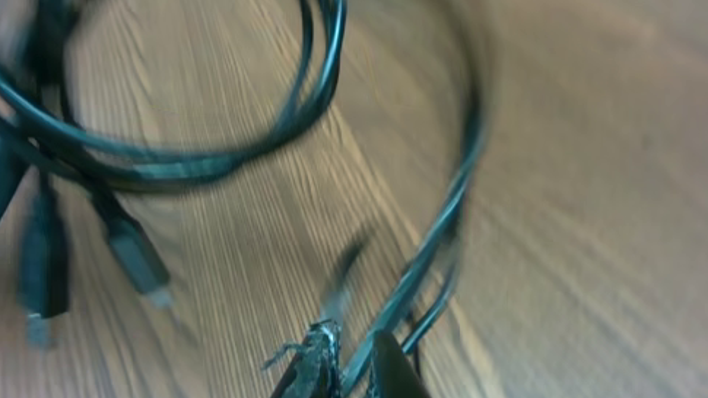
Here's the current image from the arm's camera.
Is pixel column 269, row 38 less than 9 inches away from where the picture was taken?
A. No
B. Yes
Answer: A. No
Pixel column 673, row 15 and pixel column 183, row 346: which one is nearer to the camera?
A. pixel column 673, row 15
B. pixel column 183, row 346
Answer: B. pixel column 183, row 346
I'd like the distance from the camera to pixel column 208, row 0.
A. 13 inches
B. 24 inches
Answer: B. 24 inches
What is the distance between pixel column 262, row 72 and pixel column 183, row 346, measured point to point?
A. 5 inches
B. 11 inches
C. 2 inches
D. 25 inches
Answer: B. 11 inches
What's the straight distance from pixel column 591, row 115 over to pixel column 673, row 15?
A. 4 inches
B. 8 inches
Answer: B. 8 inches
